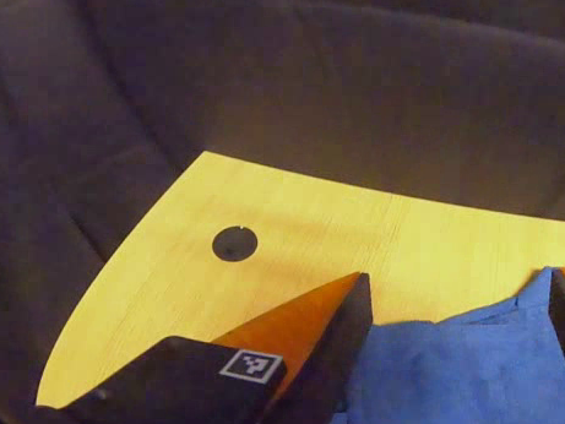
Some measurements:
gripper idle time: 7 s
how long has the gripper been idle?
7 s
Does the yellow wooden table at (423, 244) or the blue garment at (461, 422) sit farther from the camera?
the yellow wooden table
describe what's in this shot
A gripper with dark and orange fingers and a square marker is over a yellow wood-grain surface with a dark round spot, with blue fabric at the bottom and dark cloth behind.
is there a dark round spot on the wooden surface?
Yes, there is.
